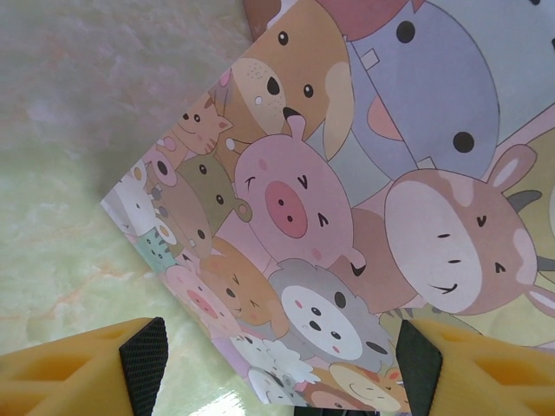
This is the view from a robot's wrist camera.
Taking 3 cm as the threshold, is the point at <506, 392> beyond it from the camera? True or false?
True.
Is the point at <176, 288> nearer to the camera than the point at <423, 387>, or the other way round?
The point at <423, 387>.
Hey, which is nearer the camera, the point at <488, 229> or the point at <132, 32>?
The point at <488, 229>.
Which one is more in the foreground, the point at <291, 267> or the point at <469, 311>?
The point at <469, 311>.
